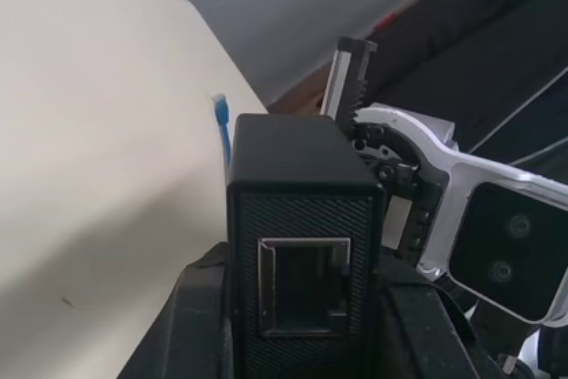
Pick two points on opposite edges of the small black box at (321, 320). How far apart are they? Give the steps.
Actual size ≈ 2.0 cm
Opposite edges: (232, 320), (371, 320)
Size in pixels = 371 − 232 = 139 px
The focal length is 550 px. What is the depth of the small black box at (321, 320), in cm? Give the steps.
Depth = focal length × actual size ÷ size in pixels = 550 × 2.0 ÷ 139 = 7.9 cm
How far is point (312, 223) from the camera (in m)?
0.07
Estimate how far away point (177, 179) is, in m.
0.38
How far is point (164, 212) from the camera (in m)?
0.34
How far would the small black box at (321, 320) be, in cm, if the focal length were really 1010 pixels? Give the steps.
Depth = focal length × actual size ÷ size in pixels = 1010 × 2.0 ÷ 139 = 14.5 cm
